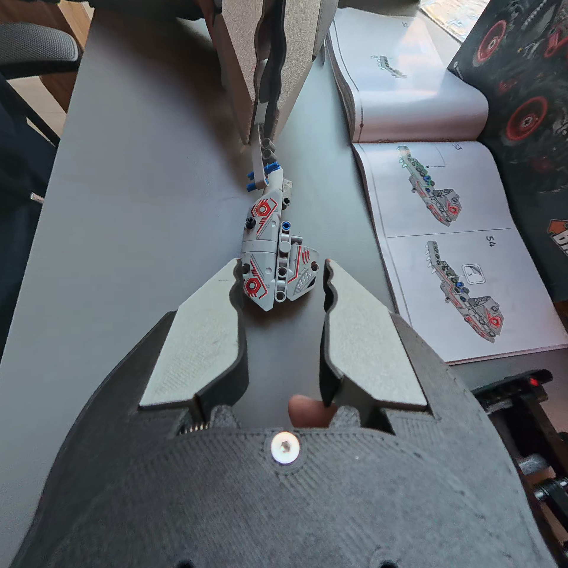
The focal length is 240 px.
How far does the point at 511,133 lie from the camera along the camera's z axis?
0.20 meters

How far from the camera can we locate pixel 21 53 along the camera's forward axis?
316 mm

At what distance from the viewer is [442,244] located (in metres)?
0.19

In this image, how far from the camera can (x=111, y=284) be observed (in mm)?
159

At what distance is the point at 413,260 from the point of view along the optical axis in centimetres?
18.5

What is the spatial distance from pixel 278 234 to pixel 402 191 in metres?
0.12

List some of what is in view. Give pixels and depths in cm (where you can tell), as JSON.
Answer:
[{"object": "small coiled spring", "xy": [196, 427]}, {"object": "silver hex-socket screw", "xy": [285, 446], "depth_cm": 5.2}]

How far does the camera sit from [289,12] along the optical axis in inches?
5.85

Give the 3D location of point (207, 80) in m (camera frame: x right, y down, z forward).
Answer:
(-0.073, -0.193, 0.225)

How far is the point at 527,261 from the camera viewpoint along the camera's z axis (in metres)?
0.19

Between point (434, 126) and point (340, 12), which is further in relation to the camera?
point (340, 12)

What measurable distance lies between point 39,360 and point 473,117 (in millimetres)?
382

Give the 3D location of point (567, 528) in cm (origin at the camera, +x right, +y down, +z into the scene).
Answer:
(14.1, 12.2, 11.9)

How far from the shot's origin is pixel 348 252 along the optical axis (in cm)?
18.4

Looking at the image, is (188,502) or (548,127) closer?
(188,502)

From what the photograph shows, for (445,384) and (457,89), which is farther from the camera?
(457,89)

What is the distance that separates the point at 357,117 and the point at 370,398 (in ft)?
0.75

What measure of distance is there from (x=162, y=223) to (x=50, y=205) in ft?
0.26
